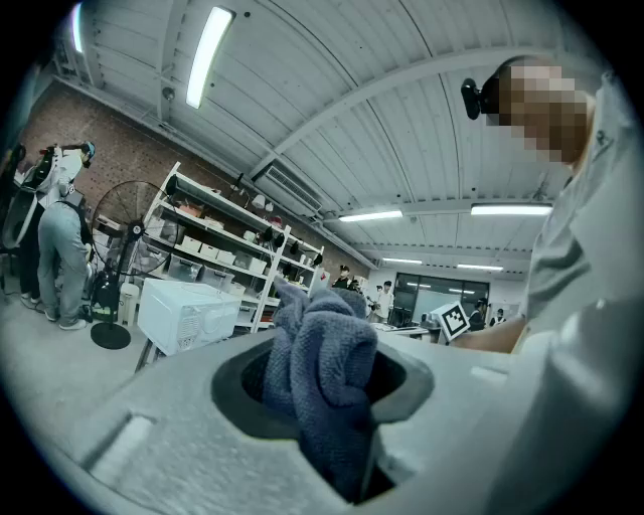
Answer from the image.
### Roughly how far is point 302,226 from point 187,208 in the actual scene in metres? Round it.
2.5 m

### For this image, determine the depth of point 393,223. I need it in metres. Round it.
3.3 m

### Between point 238,279 and point 302,226, which is at greater depth?
point 302,226

### Can you tell how far point 385,222 is from the camera in metres? Round it.
3.3 m

### What is the distance between the camera and point 195,238 in metres? Round it.
2.0 m

### More than 1 m between the camera and point 187,208? Yes or no?
yes

